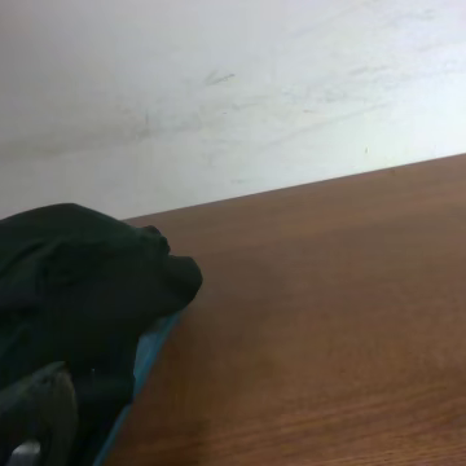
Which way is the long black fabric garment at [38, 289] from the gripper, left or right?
left
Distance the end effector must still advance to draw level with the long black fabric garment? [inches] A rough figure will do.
4in
